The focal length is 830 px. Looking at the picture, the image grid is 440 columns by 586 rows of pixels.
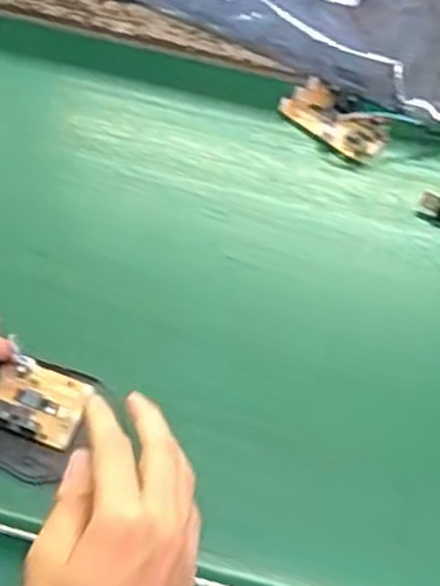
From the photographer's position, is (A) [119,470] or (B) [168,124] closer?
(A) [119,470]

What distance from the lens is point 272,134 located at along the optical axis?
0.648 m

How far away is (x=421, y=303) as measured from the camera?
0.586m

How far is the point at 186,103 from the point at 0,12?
0.607 feet

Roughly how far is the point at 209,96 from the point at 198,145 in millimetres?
60

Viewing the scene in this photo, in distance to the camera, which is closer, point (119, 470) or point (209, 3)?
point (119, 470)

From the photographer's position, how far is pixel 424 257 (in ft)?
1.966

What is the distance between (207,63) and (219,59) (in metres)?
0.011

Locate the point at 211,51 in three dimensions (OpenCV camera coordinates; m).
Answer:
(-0.008, -0.199, 0.694)

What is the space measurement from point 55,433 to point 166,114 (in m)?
0.280

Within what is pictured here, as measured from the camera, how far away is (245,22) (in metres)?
0.695

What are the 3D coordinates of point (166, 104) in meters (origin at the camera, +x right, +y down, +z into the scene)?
(-0.043, -0.147, 0.656)

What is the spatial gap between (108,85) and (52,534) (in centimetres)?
38.5

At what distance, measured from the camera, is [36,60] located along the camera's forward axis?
0.671 metres

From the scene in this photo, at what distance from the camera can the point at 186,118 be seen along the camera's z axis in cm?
64.7

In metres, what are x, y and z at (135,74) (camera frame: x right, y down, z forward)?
(-0.069, -0.178, 0.682)

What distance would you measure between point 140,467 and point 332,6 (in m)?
0.453

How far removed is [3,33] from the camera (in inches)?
26.93

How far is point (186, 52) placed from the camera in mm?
694

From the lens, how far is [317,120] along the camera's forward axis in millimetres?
651
